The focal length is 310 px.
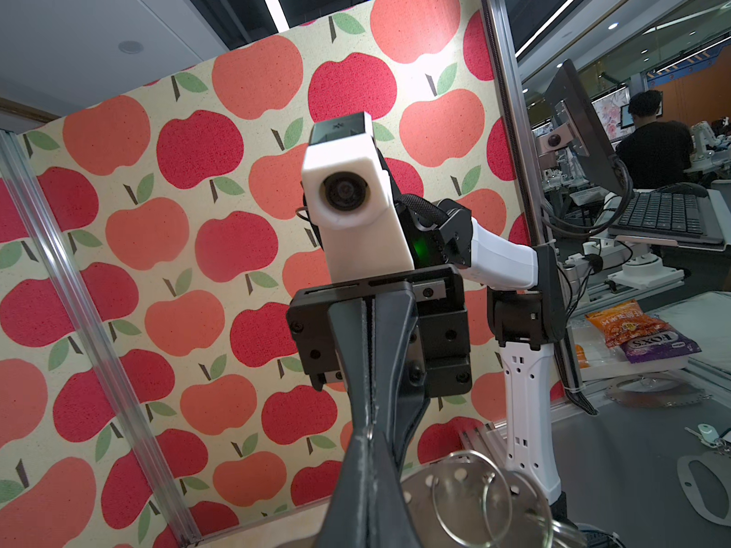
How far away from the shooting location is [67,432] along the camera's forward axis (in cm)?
61.3

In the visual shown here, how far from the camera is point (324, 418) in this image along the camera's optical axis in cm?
76.0

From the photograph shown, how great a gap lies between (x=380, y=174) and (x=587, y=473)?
727 millimetres

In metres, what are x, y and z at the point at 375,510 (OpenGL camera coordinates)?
(0.002, -0.046, -0.065)

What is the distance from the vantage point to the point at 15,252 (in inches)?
24.06

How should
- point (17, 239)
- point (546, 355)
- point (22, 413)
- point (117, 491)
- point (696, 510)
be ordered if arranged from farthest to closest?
point (117, 491), point (17, 239), point (22, 413), point (696, 510), point (546, 355)

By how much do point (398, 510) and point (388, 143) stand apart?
26.62 inches

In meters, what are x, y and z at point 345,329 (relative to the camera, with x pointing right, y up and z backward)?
(-0.010, -0.025, -0.150)

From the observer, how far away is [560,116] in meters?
0.648

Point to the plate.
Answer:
(452, 503)

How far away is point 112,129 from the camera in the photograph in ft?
2.098

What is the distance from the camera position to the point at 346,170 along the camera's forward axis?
0.417ft

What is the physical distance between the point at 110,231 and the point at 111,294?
133 mm

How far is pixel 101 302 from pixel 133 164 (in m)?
0.305

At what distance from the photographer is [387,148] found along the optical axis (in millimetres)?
664

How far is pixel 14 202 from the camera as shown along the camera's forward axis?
0.630 meters

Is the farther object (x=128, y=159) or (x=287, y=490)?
(x=287, y=490)

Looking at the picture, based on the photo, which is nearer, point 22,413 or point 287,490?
point 22,413
